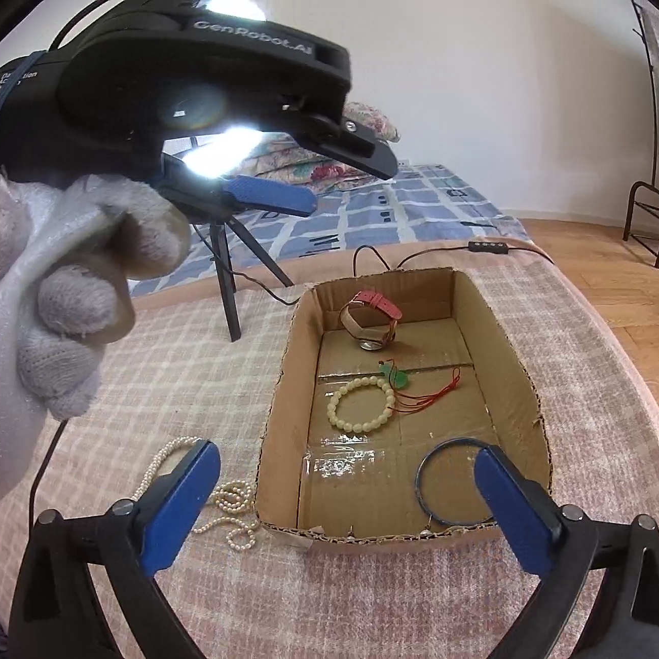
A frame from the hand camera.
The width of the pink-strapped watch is 5.7 centimetres.
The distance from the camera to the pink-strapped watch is 31.5 centimetres.
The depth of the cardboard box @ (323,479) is 22.1 centimetres.
